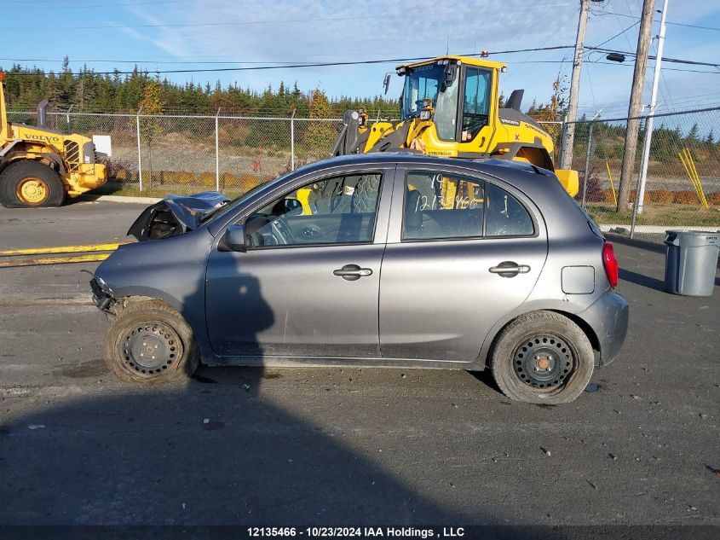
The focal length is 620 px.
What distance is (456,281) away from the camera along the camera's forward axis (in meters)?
4.51

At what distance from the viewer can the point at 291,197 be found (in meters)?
5.06

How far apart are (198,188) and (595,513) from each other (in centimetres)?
2040

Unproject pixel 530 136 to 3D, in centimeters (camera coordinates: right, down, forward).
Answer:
(368, -288, 1333)

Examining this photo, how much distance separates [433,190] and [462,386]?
163 cm

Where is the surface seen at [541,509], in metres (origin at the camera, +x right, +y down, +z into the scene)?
(0.99, 1.30, 3.36)

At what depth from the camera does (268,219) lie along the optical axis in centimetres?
471

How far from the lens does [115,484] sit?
350 cm

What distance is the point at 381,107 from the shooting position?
3634 centimetres

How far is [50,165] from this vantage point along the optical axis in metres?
17.5

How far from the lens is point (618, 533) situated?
10.4ft

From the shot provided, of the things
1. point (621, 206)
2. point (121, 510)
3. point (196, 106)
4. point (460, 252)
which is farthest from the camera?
point (196, 106)

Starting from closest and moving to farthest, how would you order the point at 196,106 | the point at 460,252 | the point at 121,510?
the point at 121,510 → the point at 460,252 → the point at 196,106

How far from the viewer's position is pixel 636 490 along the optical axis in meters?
3.56

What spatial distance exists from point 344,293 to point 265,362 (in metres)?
0.84

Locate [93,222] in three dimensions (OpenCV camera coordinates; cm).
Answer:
(-631, -113, 1462)

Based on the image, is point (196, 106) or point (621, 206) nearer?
point (621, 206)

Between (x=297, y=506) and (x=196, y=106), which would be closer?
(x=297, y=506)

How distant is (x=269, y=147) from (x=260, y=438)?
815 inches

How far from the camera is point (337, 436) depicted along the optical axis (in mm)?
4148

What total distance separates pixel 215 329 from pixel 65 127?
80.7 feet

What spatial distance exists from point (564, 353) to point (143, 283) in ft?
10.6
